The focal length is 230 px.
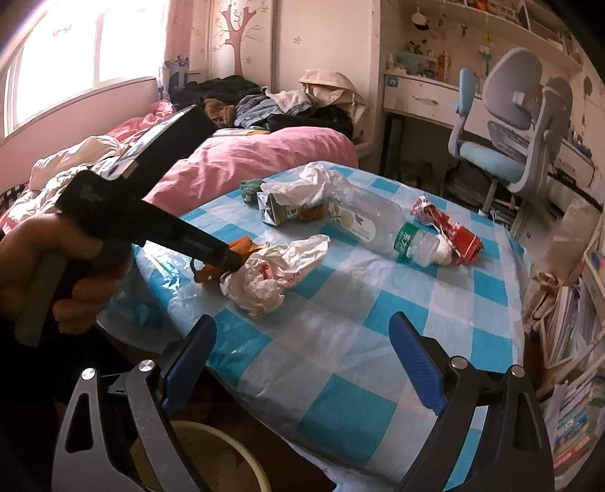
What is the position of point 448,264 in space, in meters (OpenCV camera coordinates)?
(0.197, 0.013, 0.270)

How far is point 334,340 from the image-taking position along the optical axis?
0.186 meters

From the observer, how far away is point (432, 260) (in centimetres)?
26.8

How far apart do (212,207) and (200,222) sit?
4.8cm

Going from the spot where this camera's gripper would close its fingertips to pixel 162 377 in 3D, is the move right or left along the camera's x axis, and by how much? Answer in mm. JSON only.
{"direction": "left", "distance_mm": 52}

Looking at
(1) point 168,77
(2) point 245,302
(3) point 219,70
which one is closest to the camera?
(2) point 245,302

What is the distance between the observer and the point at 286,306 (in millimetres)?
213

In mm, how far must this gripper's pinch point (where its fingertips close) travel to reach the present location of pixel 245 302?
81

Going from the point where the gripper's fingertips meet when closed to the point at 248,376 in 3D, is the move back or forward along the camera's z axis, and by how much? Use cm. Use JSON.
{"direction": "forward", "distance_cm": 2.7}

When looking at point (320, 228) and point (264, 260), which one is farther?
point (320, 228)

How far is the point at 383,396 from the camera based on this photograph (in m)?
0.142

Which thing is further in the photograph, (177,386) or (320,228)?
(320,228)

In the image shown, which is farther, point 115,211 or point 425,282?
point 425,282

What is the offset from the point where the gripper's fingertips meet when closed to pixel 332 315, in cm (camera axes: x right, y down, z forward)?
(2.7, 1.9, 7.8)

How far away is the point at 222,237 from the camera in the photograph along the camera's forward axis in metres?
0.298

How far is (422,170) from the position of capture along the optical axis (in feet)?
4.311

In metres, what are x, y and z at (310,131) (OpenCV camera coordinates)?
(0.025, -0.399, 0.681)

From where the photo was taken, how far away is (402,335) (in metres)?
0.096

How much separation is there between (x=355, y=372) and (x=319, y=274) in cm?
11.7

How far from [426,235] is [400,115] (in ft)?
4.538

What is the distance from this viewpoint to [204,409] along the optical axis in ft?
1.381

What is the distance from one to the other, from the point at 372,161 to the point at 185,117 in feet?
3.891

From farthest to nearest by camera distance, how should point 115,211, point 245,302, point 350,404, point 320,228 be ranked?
point 320,228
point 245,302
point 350,404
point 115,211

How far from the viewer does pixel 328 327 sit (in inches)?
7.71

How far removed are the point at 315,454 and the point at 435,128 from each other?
5.575 ft

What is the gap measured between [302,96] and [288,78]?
1.295 ft

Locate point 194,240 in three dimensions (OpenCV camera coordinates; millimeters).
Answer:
(-69, -9, 139)
